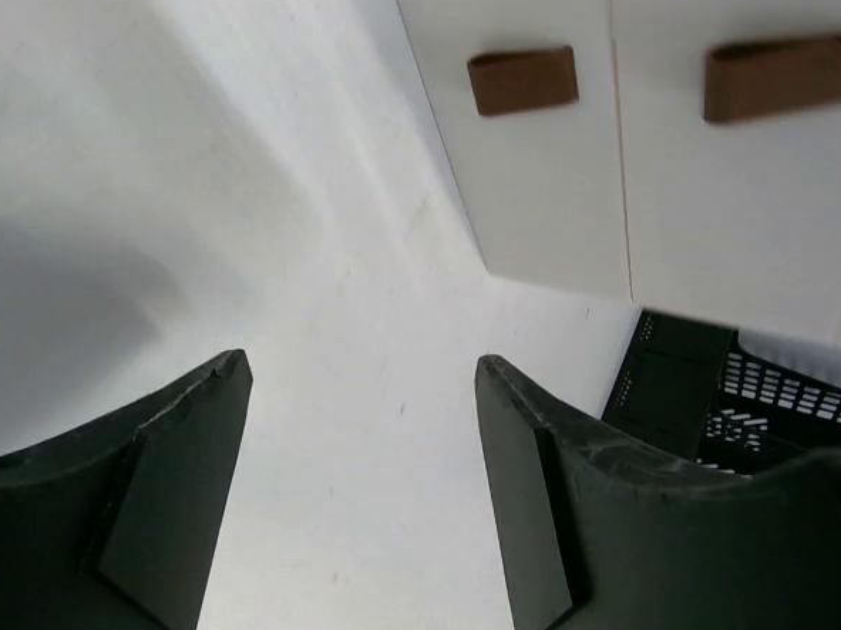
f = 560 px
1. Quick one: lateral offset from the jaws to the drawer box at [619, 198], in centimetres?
right 9.7 centimetres
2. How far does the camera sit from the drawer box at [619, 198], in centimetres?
21.5 centimetres
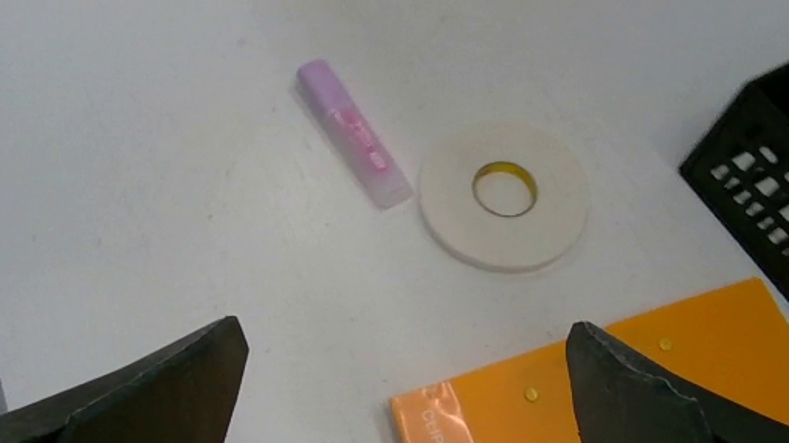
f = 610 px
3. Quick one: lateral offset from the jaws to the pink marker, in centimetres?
left 4.5 centimetres
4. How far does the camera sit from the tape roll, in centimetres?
39.2 centimetres
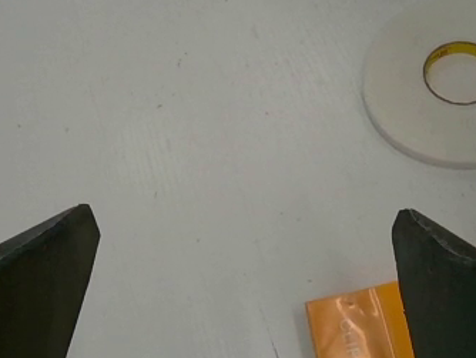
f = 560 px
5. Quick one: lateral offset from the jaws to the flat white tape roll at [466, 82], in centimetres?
right 12.0 centimetres
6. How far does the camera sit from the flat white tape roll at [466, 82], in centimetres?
31.9 centimetres
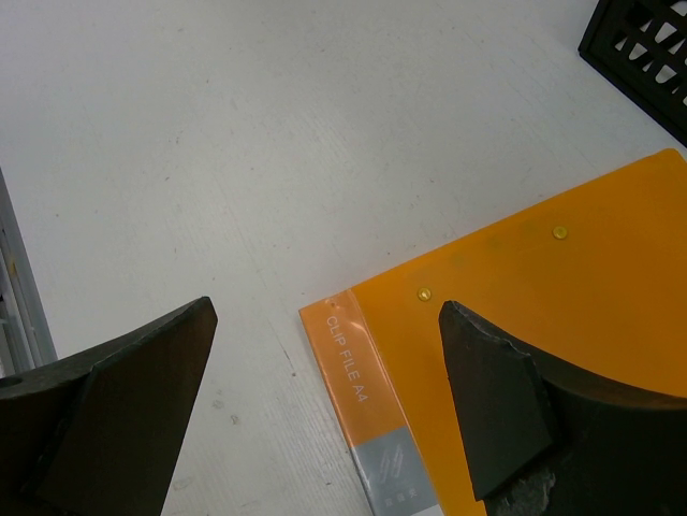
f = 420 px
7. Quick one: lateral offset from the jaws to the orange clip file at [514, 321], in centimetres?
right 10.3 centimetres
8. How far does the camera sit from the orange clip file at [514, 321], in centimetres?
23.8 centimetres
